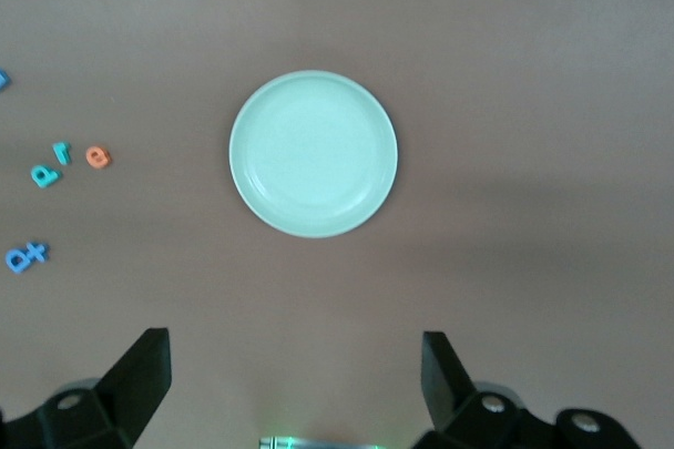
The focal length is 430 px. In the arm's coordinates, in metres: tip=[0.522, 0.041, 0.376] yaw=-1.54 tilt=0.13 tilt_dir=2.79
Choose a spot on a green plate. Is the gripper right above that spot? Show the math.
Green plate: pixel (312, 139)
Where the gripper would land: (330, 162)
Gap right in the picture ≈ -0.022 m
Gap up in the picture ≈ 0.030 m
Picture right, in the arm's axes = (cos(yaw), sin(yaw)) = (cos(-1.54), sin(-1.54)) = (0.031, -1.000)
Picture up, in the arm's axes = (-sin(yaw), cos(yaw)) = (1.000, 0.031)
Move = gap right · picture right + gap up · picture up = -0.022 · (0.031, -1.000) + 0.030 · (1.000, 0.031) = (0.029, 0.023) m
Goal = tip + move = (0.522, 0.041) + (0.029, 0.023) = (0.551, 0.064) m
Distance to move = √(0.029² + 0.023²) = 0.037 m
Lined up (within 0.02 m)? 0.037 ≥ 0.02, so no
